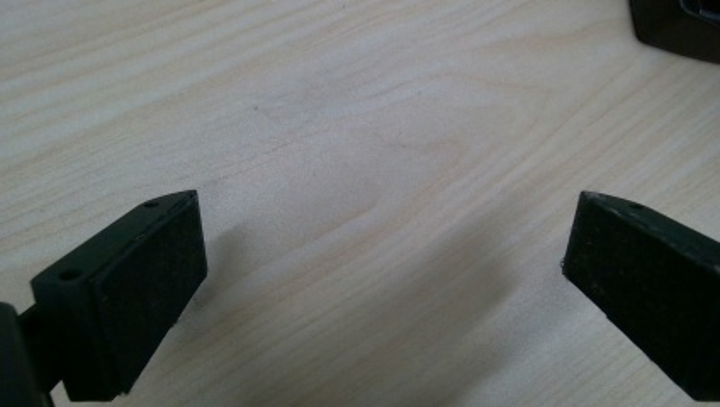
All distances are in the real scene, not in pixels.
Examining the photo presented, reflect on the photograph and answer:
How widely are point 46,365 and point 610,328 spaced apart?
13.3 centimetres

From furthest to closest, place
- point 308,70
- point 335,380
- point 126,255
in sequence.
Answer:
point 308,70, point 335,380, point 126,255

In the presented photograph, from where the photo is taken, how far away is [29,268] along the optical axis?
9.8 cm

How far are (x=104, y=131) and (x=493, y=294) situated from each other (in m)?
0.12

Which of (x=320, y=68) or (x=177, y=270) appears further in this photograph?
(x=320, y=68)

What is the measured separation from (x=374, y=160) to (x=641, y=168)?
0.293 ft

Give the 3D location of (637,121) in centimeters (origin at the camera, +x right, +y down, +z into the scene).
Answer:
(9.5, -2.8, 12.5)

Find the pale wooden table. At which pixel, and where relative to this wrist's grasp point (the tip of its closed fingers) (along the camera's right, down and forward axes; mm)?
[340,128], offset (-16, -26, 3)

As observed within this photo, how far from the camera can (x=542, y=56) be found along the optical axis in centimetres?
12.8

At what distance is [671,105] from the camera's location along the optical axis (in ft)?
0.42

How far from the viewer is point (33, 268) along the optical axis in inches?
3.85

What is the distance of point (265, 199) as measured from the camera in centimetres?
10.8

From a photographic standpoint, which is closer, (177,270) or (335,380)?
(177,270)

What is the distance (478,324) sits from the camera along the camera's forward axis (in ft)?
0.34

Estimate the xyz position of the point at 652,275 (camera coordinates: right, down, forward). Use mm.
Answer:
(54, 13, 67)

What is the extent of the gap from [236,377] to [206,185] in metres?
0.05

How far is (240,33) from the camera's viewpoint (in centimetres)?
11.9

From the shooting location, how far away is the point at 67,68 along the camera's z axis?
11.1 cm
